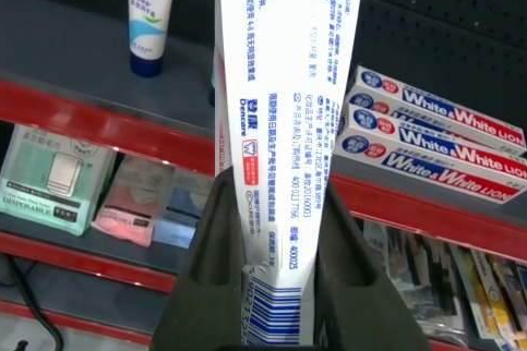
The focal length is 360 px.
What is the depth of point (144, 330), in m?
1.007
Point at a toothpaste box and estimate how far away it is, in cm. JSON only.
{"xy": [390, 143], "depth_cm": 35.6}
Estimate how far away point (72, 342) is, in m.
1.027
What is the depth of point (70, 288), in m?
1.020
